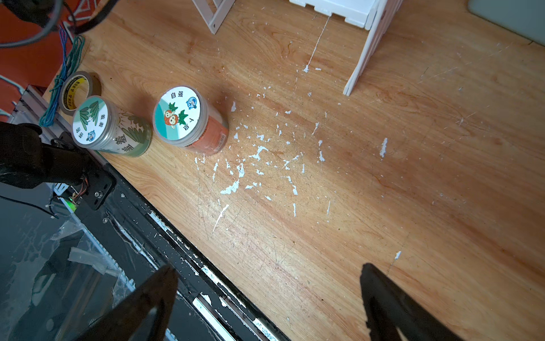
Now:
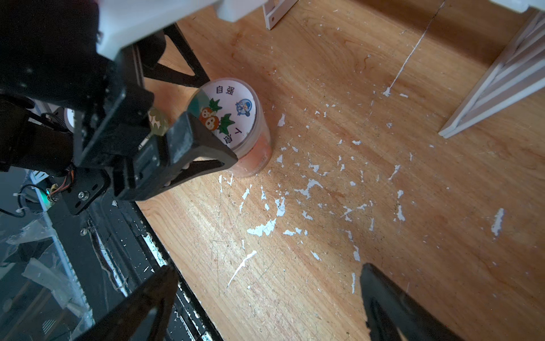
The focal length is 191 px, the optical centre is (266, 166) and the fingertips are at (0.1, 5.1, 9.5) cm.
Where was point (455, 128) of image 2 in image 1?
[352, 87]
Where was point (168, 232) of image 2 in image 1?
[166, 206]
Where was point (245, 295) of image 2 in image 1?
[225, 235]
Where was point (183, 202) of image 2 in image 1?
[172, 183]
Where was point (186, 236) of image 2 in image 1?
[179, 206]
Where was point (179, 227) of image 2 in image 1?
[172, 201]
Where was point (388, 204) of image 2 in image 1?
[312, 151]
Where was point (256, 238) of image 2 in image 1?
[227, 196]
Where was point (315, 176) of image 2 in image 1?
[262, 143]
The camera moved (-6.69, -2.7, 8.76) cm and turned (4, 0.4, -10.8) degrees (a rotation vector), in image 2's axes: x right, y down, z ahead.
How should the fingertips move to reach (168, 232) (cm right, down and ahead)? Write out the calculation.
Same point in image 1: (166, 206)
Lens distortion: small
With the camera's turn undone = (166, 206) rotated by (-4, -0.4, 10.8) degrees = (156, 200)
Shift in y = 200 - 232 = -32 px
Pixels from centre = 200 - 166 = 34 px
Depth = (focal length · move down - pixels from centre · move ahead) / shift = (191 · (-2.7) - 34 · 8.76) / (-32) = (-515.7 - 297.84) / (-32) = -813.54 / (-32) = 25.4 cm
Right of the camera ≈ -13.1 cm
Down from the camera ≈ 8.3 cm
Offset = (right, down, depth) - fingertips = (-13.1, 8.3, 25.4) - (0.1, 5.1, 9.5) = (-13.2, 3.2, 15.9) cm
If I closed now, would that point be between the fingertips? no
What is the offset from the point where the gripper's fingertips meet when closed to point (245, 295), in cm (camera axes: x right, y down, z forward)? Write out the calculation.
Same point in image 1: (225, 235)
Lens distortion: small
With the camera's turn undone = (225, 235) rotated by (-4, -0.4, 10.8) degrees = (209, 241)
Shift in y = 241 - 295 = -54 px
Pixels from centre = 241 - 166 = 75 px
Depth = (focal length · move down - pixels from centre · move ahead) / shift = (191 · (-2.7) - 75 · 8.76) / (-54) = (-515.7 - 657) / (-54) = -1172.7 / (-54) = 21.7 cm
Right of the camera ≈ -2.5 cm
Down from the camera ≈ 13.7 cm
Offset = (right, down, depth) - fingertips = (-2.5, 13.7, 21.7) - (0.1, 5.1, 9.5) = (-2.6, 8.6, 12.2) cm
If I closed now, would that point be between the fingertips? no
